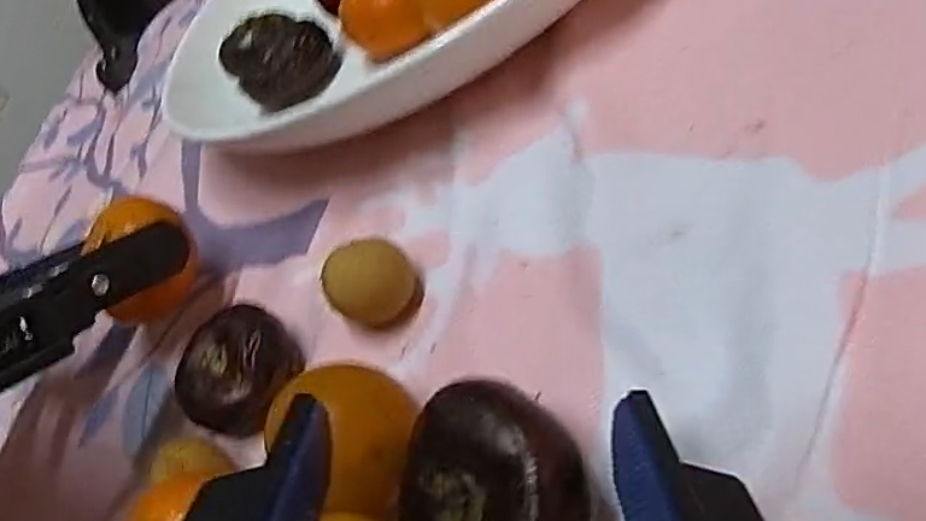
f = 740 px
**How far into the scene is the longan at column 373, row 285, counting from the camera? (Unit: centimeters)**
19 cm

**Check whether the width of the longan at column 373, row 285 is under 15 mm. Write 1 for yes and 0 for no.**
0

